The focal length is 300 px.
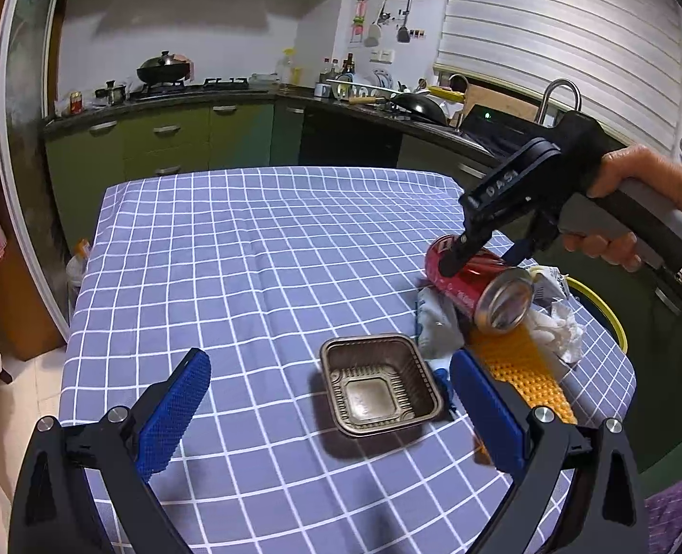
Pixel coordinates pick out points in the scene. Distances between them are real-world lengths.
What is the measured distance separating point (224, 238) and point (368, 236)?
0.562 ft

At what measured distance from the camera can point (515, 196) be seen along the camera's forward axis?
166 millimetres

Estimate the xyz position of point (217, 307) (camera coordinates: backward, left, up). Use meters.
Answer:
(-0.225, 0.101, -0.026)

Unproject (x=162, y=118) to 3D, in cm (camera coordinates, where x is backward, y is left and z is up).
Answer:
(-106.5, 84.4, 75.7)

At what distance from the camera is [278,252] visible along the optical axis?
30.1 centimetres

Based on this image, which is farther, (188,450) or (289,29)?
(289,29)

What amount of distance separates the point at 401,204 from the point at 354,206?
0.091 metres

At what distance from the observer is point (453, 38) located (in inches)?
44.77

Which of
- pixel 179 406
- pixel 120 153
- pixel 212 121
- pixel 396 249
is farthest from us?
pixel 212 121

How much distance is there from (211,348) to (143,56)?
76.86 inches

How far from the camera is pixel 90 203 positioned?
100.0 centimetres

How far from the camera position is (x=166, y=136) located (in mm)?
1128

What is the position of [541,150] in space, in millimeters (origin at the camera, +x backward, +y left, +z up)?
(-146, -133, 81)

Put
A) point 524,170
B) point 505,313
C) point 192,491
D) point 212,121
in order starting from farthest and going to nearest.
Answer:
point 212,121 → point 505,313 → point 524,170 → point 192,491

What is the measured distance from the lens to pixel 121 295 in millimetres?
206

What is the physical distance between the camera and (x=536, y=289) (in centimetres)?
31.0

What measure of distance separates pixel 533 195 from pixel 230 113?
155.7cm

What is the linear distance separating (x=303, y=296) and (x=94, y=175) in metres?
1.400

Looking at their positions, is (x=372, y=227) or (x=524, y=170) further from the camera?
(x=372, y=227)

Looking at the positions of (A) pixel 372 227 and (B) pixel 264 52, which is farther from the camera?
(B) pixel 264 52

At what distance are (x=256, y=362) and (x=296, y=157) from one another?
1.462 metres

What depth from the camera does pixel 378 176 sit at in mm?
513

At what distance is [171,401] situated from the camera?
7.4 centimetres
